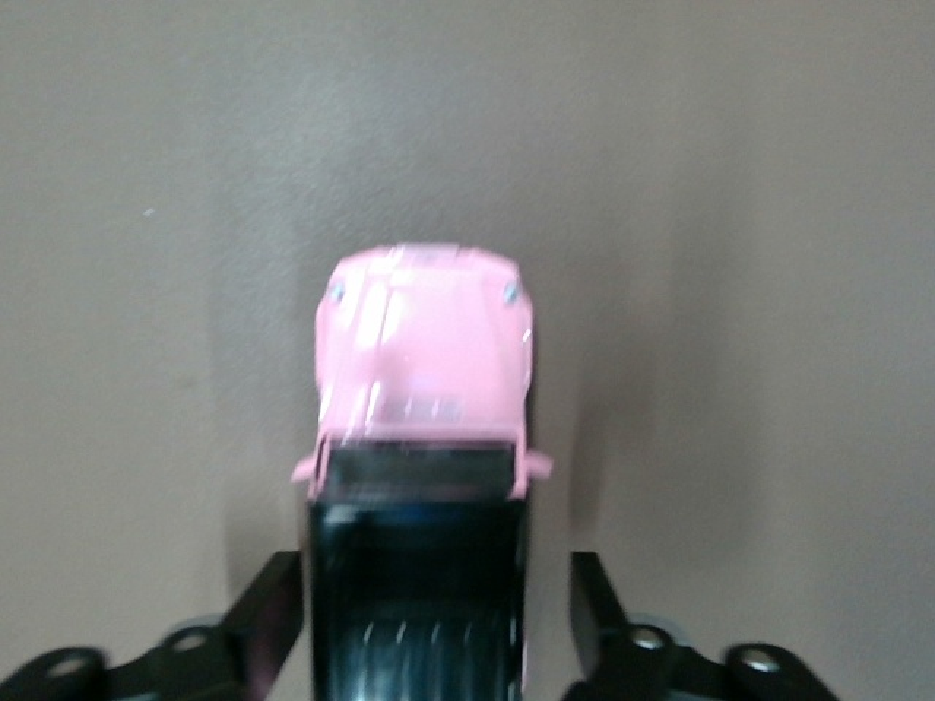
I'm trying to aim at the pink jeep toy near column 420, row 468 — tell me the sideways and up/down shift. No need to be exact.
left: 2 mm and up: 39 mm
